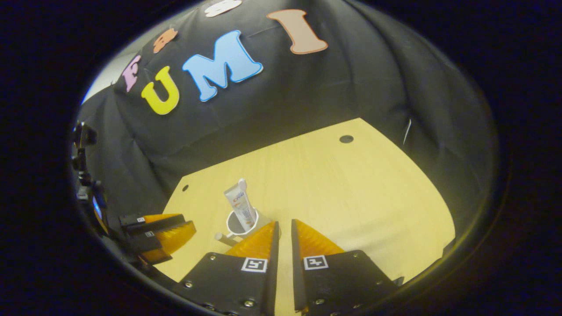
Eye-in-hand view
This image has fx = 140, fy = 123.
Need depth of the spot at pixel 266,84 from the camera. Along the camera's viewing axis, the spot at pixel 266,84 is 0.468 metres out.
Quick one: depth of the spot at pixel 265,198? From the lens, the spot at pixel 265,198 is about 0.448 metres away.
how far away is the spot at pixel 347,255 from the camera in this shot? The camera is separated from the spot at pixel 347,255 by 0.070 metres.
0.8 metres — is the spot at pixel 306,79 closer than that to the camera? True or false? True
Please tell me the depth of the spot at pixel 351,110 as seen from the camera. Along the camera's viewing axis, the spot at pixel 351,110 is 0.522 metres out.
